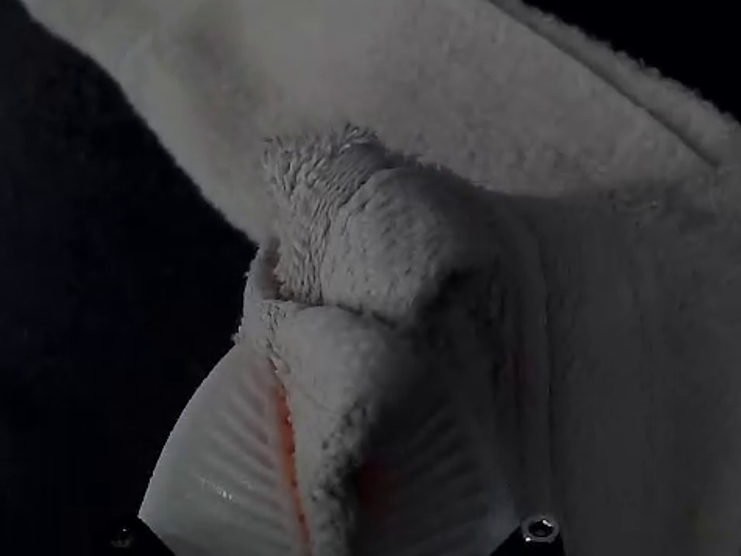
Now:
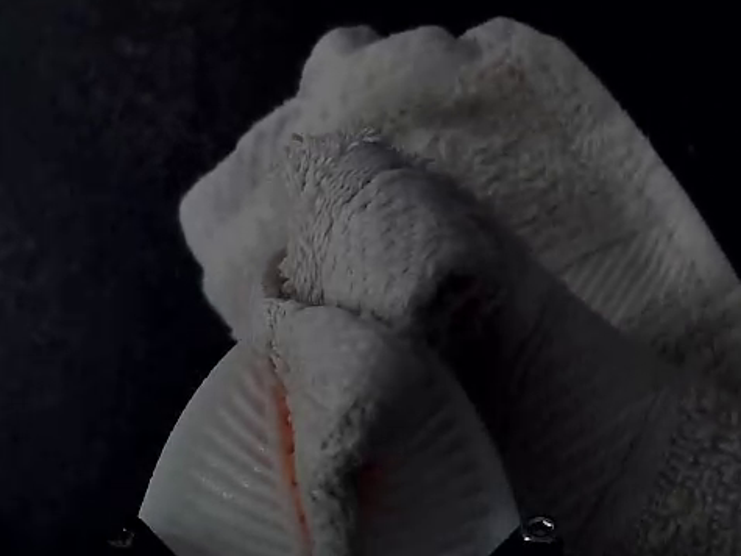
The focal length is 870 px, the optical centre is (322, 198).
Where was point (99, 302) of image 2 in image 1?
out of view
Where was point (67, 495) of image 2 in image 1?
out of view
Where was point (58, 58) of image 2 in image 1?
out of view
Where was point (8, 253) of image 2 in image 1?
out of view
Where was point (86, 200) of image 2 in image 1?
out of view
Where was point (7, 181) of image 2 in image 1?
out of view
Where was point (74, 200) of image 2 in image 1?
out of view
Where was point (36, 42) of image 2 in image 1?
out of view
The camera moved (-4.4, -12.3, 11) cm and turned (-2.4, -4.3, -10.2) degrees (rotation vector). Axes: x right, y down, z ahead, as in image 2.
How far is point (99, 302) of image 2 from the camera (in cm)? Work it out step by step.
Same point in image 1: out of view, so can't triangulate
Estimated depth ≈ 26.9 cm
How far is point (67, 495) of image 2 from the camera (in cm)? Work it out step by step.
Same point in image 1: out of view, so can't triangulate
Estimated depth ≈ 25.4 cm
